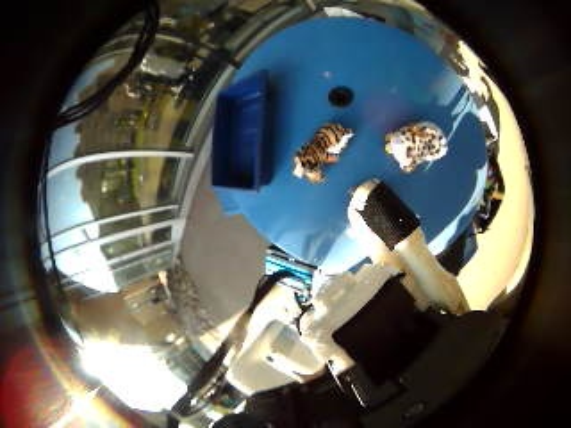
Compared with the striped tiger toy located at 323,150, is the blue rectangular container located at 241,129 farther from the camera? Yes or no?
Yes
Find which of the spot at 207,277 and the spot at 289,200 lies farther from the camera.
The spot at 207,277
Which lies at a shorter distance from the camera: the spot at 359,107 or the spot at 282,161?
The spot at 359,107
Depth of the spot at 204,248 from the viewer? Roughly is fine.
90 in
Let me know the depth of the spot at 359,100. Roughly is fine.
11 in
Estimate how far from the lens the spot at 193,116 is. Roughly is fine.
50 in
